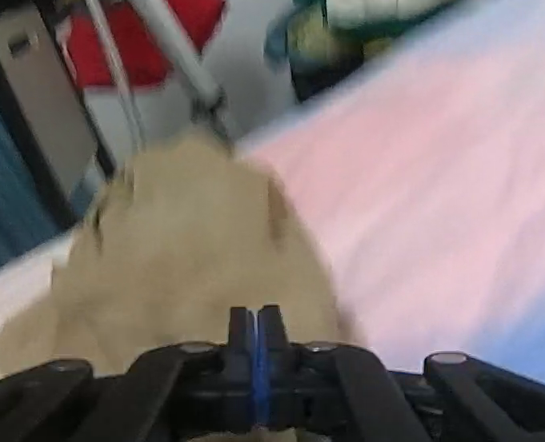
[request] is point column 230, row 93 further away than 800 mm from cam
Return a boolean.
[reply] true
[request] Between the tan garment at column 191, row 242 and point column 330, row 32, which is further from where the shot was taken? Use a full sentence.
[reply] Of point column 330, row 32 and the tan garment at column 191, row 242, the more remote from the camera is point column 330, row 32.
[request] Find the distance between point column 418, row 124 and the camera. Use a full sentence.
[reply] Measured from the camera, point column 418, row 124 is 463 mm away.
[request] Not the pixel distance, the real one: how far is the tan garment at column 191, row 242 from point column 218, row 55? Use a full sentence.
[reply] A string stretched from the tan garment at column 191, row 242 to point column 218, row 55 would measure 1447 mm.
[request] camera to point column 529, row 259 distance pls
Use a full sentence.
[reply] The camera sees point column 529, row 259 at a depth of 289 mm.
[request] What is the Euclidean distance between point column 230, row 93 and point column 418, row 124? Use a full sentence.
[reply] The 3D distance between point column 230, row 93 and point column 418, row 124 comes to 1328 mm.
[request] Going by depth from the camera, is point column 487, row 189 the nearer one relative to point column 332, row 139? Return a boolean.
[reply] true
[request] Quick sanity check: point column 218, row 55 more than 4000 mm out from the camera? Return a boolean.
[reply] false
